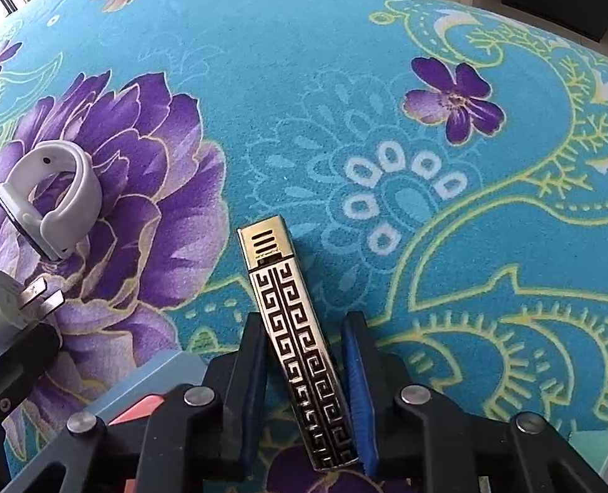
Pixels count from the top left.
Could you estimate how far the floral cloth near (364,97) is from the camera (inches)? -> 5.9 inches
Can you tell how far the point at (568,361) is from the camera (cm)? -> 10.6 centimetres
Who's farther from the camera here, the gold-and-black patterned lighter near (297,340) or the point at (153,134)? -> the point at (153,134)
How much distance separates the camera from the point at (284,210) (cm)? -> 13.9 centimetres
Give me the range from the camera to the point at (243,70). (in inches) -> 6.7 inches
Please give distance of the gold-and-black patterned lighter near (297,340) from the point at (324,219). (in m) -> 0.048 metres
